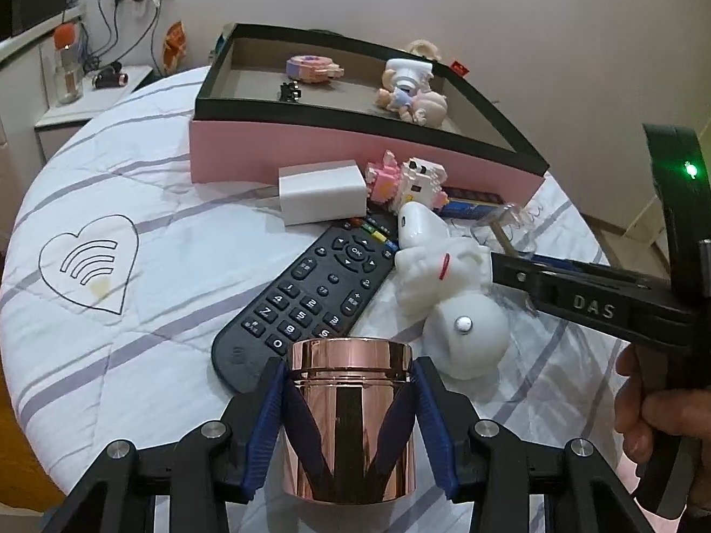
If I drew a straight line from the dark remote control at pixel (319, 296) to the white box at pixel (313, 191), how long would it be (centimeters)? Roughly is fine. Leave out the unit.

6

